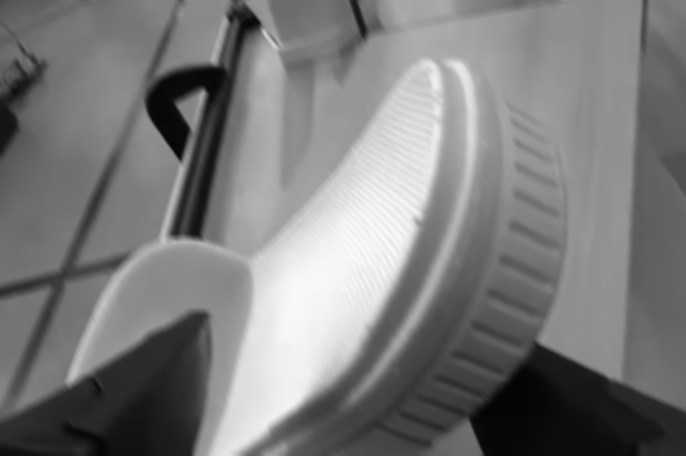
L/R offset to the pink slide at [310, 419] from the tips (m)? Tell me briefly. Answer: 0.008 meters to the left, roughly.
